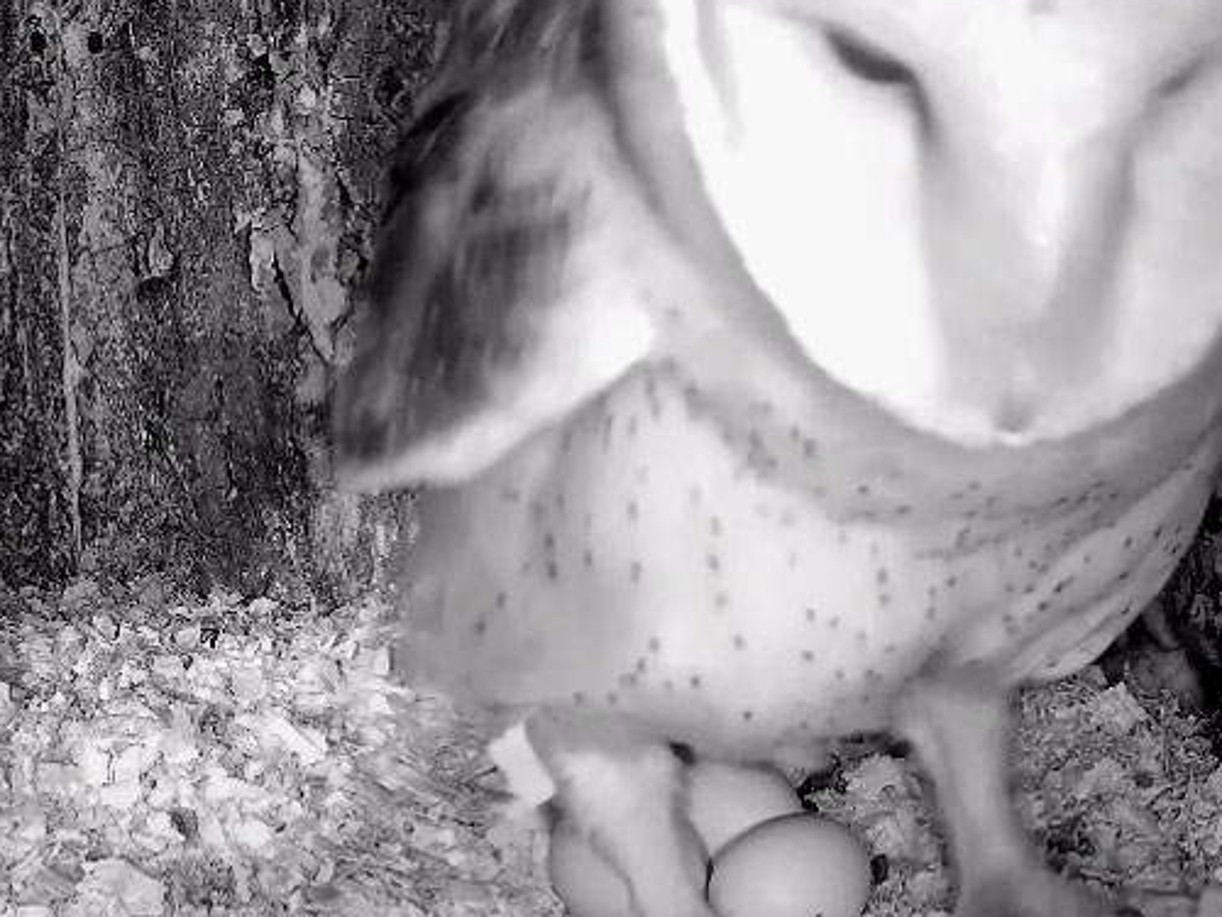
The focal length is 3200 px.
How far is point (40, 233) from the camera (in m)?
0.772
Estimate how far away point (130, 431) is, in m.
0.786
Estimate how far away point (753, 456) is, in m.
0.599
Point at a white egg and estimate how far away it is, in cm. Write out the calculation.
Pixel: (790, 886)
Endpoints: (709, 903), (866, 869)
Apparent span = sqrt((866 - 709)^2 + (903 - 869)^2) = 161 px
Actual span ≈ 3.3 cm
Distance from the camera = focal length * actual span / apparent span = 3200 * 3.3 / 161 = 65.6 cm
